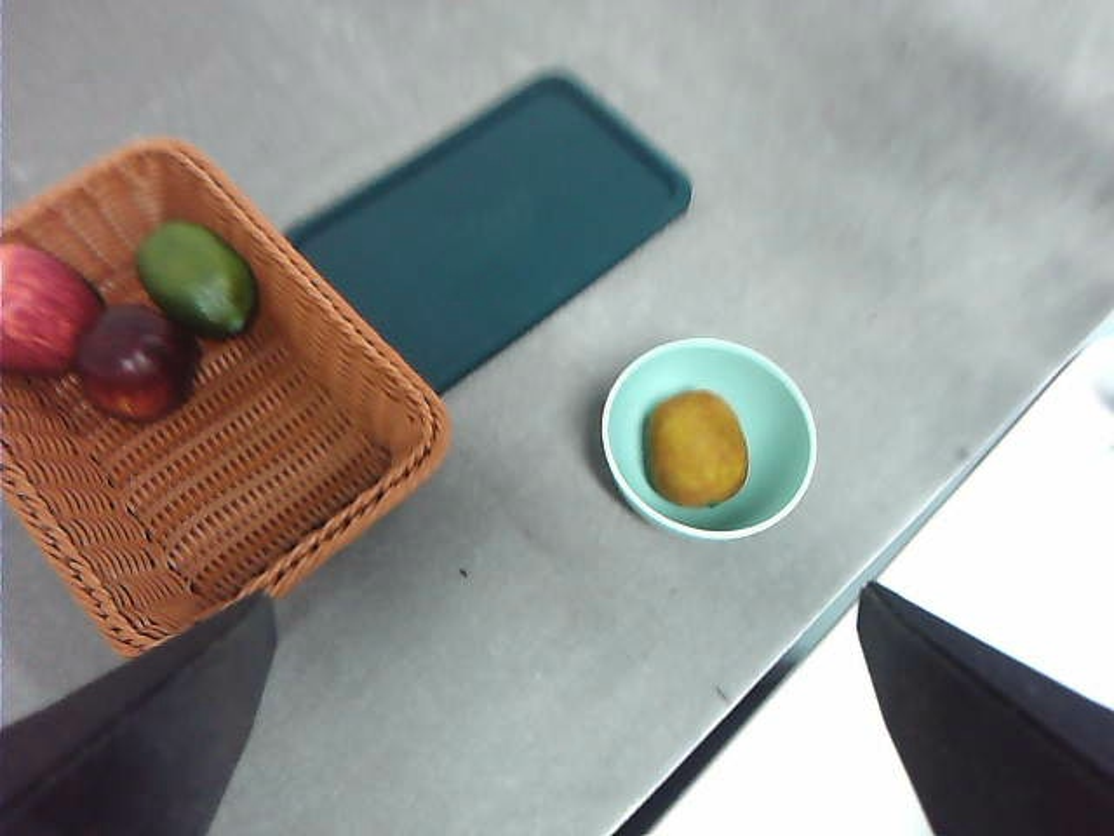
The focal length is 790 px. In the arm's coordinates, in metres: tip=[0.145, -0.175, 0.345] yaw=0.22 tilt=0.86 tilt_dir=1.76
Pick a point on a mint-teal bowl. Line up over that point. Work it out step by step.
Mint-teal bowl: pixel (778, 392)
Where the gripper would land: (557, 782)
Error right in the image: about 0.128 m
Error up in the image: about 0.202 m
Image right, in the arm's axes = (cos(yaw), sin(yaw)) = (cos(0.22), sin(0.22)) = (0.976, 0.218)
Image up, in the arm's axes = (-sin(yaw), cos(yaw)) = (-0.218, 0.976)
Move = error right * image right + error up * image up = 0.128 * (0.976, 0.218) + 0.202 * (-0.218, 0.976) = (0.081, 0.225) m
Goal = tip + move = (0.145, -0.175) + (0.081, 0.225) = (0.226, 0.050) m
Distance to move = sqrt(0.081^2 + 0.225^2) = 0.239 m
Lined up to begin with (within 0.02 m)? 0.239 >= 0.02, so no
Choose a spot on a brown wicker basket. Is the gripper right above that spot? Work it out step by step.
Brown wicker basket: pixel (260, 455)
Where the gripper would land: (557, 782)
Error right in the image: about -0.176 m
Error up in the image: about 0.176 m
Image right, in the arm's axes = (cos(yaw), sin(yaw)) = (cos(0.22), sin(0.22)) = (0.976, 0.218)
Image up, in the arm's axes = (-sin(yaw), cos(yaw)) = (-0.218, 0.976)
Move = error right * image right + error up * image up = -0.176 * (0.976, 0.218) + 0.176 * (-0.218, 0.976) = (-0.210, 0.133) m
Goal = tip + move = (0.145, -0.175) + (-0.210, 0.133) = (-0.065, -0.042) m
Distance to move = sqrt((-0.210)^2 + 0.133^2) = 0.249 m
Lined up (within 0.02 m)? 0.249 >= 0.02, so no
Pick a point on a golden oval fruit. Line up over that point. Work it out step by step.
Golden oval fruit: pixel (698, 446)
Where the gripper would land: (557, 782)
Error right in the image: about 0.078 m
Error up in the image: about 0.167 m
Image right, in the arm's axes = (cos(yaw), sin(yaw)) = (cos(0.22), sin(0.22)) = (0.976, 0.218)
Image up, in the arm's axes = (-sin(yaw), cos(yaw)) = (-0.218, 0.976)
Move = error right * image right + error up * image up = 0.078 * (0.976, 0.218) + 0.167 * (-0.218, 0.976) = (0.040, 0.180) m
Goal = tip + move = (0.145, -0.175) + (0.040, 0.180) = (0.185, 0.005) m
Distance to move = sqrt(0.040^2 + 0.180^2) = 0.184 m
Lined up to begin with (within 0.02 m)? 0.184 >= 0.02, so no
